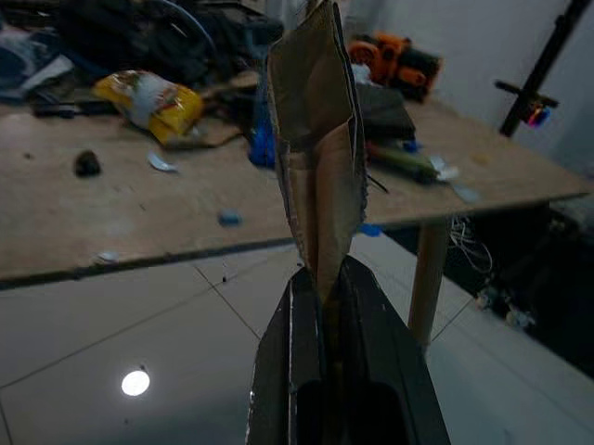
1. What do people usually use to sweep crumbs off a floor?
A broom.
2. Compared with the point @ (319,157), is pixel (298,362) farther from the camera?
nope
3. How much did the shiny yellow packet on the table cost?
Can't tell from the photo.
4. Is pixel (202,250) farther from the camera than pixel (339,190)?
yep
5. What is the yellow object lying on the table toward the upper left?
It looks like a crumpled, shiny plastic packet.
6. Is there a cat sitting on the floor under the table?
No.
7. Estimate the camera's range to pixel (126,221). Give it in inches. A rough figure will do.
13 inches
